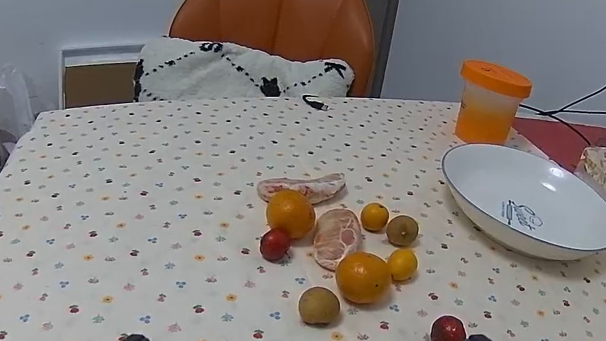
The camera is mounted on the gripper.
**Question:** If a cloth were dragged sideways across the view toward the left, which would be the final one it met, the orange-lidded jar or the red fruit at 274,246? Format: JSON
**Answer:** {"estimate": "the red fruit"}

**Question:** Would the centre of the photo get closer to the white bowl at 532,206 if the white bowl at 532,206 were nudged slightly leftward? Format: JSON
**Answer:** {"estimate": "yes"}

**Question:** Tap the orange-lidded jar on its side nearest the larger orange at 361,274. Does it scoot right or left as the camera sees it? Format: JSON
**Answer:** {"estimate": "right"}

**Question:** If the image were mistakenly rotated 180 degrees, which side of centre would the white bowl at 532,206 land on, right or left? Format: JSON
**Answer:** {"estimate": "left"}

